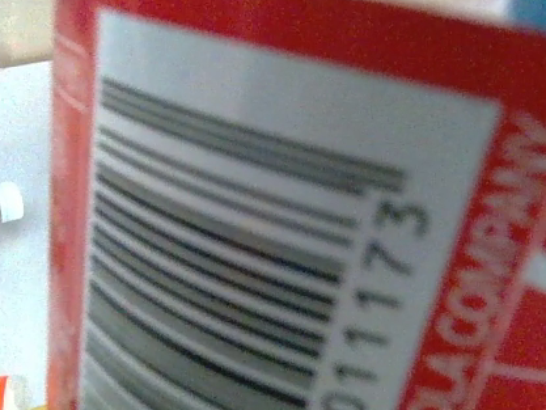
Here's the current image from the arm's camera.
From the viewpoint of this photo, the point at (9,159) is 471 mm away.
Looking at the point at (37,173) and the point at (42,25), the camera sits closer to the point at (37,173).
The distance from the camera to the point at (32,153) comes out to 483 mm.
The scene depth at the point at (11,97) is 517 mm.
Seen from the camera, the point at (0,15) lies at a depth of 504 mm.
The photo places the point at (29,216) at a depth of 441 mm.
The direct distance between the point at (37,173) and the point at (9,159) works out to 28 mm.
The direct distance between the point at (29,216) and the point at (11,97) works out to 148 mm.
